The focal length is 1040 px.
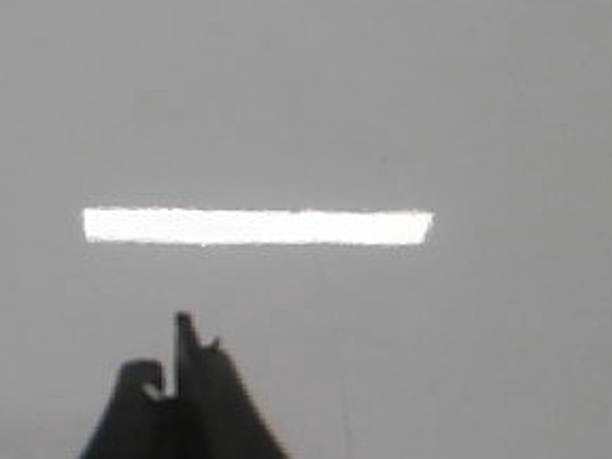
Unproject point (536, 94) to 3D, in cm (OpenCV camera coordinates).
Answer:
(8.2, -4.9, 39.1)

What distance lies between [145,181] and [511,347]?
0.140 meters

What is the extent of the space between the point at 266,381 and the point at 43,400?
78mm

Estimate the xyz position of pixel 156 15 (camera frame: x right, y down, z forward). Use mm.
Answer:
(-54, -78, 376)

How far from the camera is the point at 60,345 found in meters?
0.363

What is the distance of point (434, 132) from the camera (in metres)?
0.385

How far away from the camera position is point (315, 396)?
372mm

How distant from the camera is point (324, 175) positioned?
37.9 centimetres

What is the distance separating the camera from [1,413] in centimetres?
35.9

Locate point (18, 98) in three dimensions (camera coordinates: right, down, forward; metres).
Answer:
(-0.104, -0.047, 0.368)

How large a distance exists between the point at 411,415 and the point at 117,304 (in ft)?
0.354

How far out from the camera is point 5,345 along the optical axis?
0.361 m

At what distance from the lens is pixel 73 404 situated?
0.362 metres

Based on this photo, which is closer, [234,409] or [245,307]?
[234,409]

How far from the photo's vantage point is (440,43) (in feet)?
1.272

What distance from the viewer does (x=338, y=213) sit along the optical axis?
1.241 feet

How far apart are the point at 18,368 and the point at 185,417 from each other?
27.8cm

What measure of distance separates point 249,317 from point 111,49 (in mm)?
109

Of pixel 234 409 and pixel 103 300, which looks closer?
pixel 234 409

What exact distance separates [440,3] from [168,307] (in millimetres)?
149
